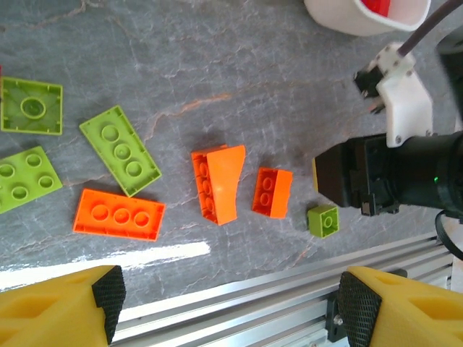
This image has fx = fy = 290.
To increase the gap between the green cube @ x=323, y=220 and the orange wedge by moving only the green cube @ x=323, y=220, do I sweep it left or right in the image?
right
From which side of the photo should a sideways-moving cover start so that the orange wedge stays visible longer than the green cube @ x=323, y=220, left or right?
right
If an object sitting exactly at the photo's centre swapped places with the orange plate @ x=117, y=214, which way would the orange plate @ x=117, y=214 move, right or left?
right
